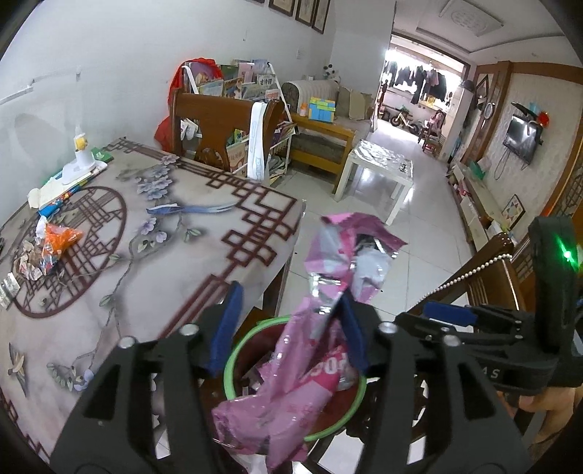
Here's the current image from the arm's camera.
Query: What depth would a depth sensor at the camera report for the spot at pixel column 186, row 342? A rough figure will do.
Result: 0.07m
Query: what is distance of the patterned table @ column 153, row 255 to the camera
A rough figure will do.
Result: 0.36m
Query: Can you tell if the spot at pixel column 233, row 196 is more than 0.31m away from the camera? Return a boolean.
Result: true
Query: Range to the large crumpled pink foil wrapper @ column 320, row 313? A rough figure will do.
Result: 0.11m
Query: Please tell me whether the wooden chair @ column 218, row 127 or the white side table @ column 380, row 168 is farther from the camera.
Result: the white side table
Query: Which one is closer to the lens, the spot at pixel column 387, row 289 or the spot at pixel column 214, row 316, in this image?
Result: the spot at pixel column 214, row 316
